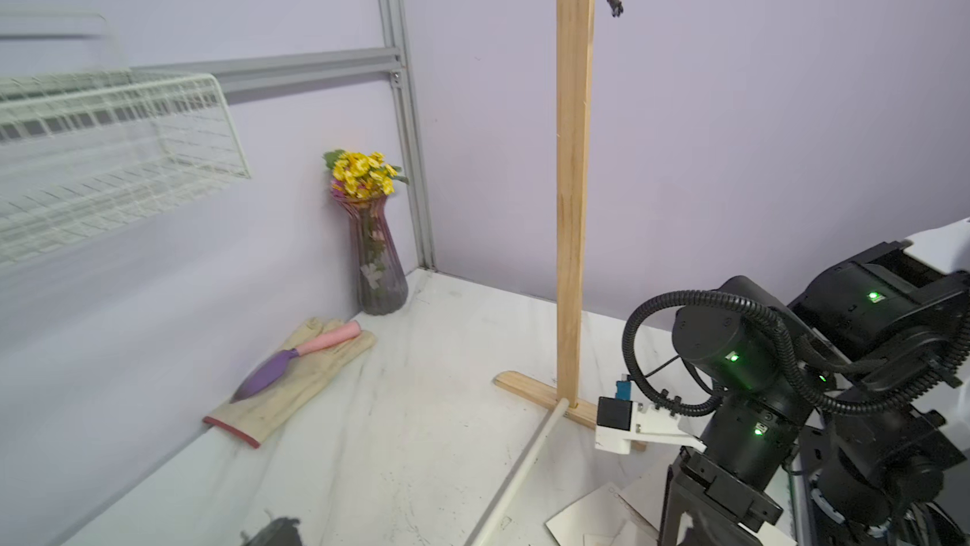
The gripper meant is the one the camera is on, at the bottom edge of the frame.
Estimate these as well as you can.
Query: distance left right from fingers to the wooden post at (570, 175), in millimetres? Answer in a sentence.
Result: The left/right displacement of the wooden post at (570, 175) relative to the tool tip is 71 mm right.
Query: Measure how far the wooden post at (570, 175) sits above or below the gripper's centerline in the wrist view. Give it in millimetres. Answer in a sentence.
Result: To bring the jaws onto the wooden post at (570, 175) vertically in the wrist view, the gripper should travel 34 mm up.
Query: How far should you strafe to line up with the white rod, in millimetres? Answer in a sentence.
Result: The side offset from the fingertips to the white rod works out to 36 mm right.
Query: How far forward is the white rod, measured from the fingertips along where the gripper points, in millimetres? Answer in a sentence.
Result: The white rod lies ahead of the gripper tips, along the gripper axis, by 285 mm.
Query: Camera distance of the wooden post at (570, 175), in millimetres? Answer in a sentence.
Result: The camera is separated from the wooden post at (570, 175) by 381 mm.
